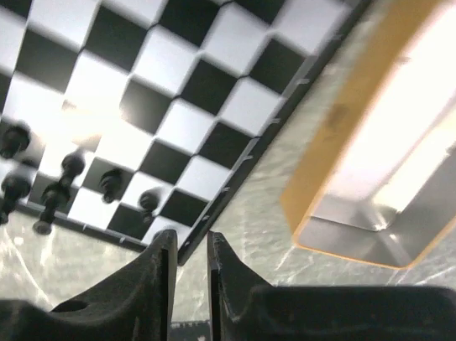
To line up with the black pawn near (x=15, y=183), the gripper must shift left.
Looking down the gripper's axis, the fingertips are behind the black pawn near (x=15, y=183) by 9 centimeters.
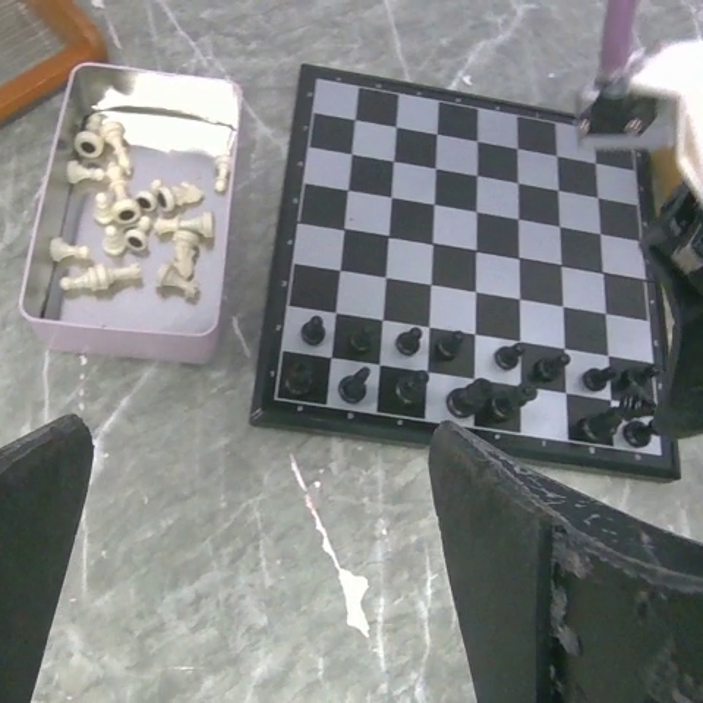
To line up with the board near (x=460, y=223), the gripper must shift right.
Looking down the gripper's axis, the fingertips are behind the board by 28 centimeters.
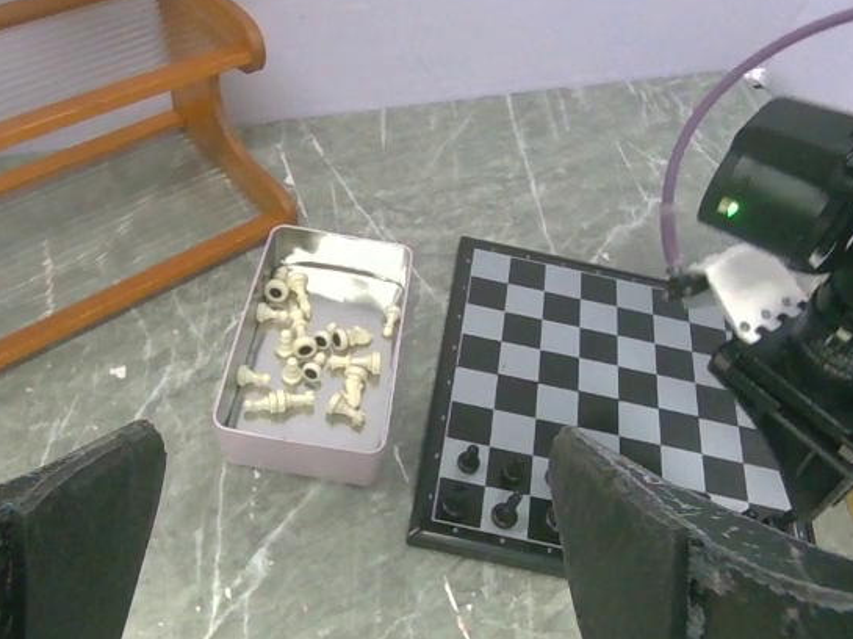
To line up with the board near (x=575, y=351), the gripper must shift right.
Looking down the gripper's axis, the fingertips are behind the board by 27 centimeters.
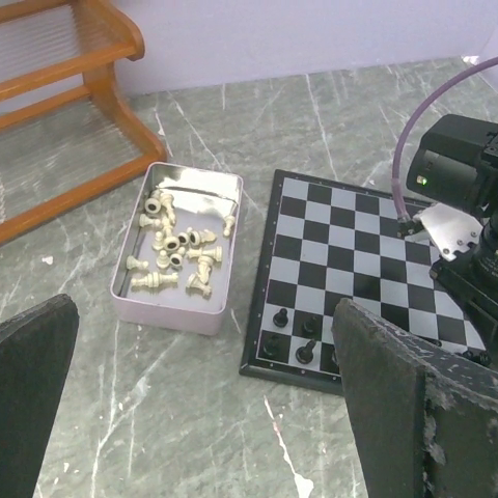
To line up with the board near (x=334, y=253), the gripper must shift right.
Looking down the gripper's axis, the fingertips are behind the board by 25 centimeters.
